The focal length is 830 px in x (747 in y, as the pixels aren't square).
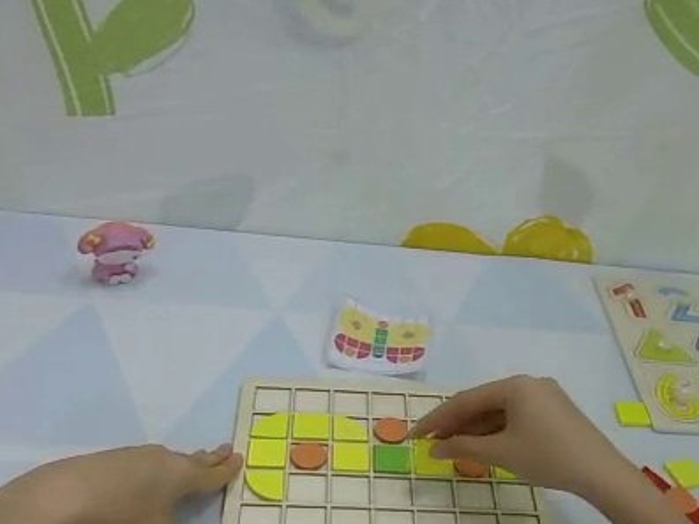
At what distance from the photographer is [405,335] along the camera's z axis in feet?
2.29

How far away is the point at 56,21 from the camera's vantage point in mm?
706

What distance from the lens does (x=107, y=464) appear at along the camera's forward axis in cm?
44.2

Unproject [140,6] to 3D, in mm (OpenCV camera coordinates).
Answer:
(-165, -225, 699)

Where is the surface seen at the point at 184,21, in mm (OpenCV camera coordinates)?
(-132, -216, 709)

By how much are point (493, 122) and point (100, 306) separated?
38.8 cm

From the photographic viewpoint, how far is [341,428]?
23.52 inches

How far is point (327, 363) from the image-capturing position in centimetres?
66.1

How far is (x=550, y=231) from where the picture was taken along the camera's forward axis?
825 mm

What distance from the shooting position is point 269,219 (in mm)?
812

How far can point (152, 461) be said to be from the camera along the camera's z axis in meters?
0.47

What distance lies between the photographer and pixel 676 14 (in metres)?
0.71

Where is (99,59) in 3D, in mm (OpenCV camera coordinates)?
(-205, -183, 722)
